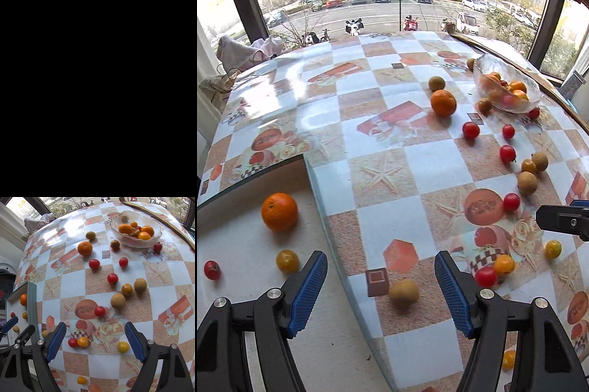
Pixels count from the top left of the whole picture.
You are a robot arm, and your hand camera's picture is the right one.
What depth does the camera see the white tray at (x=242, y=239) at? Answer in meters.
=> Depth: 0.174 m.
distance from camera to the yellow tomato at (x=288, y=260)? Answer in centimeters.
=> Somewhere near 15.2 cm.
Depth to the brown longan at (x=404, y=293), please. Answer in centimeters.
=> The depth is 14.5 cm.
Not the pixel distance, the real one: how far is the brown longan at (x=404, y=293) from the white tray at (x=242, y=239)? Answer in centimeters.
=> Estimated: 18.3 cm.
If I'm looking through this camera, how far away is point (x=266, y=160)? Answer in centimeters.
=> The depth is 22.3 cm.
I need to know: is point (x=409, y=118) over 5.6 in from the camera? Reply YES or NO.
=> YES
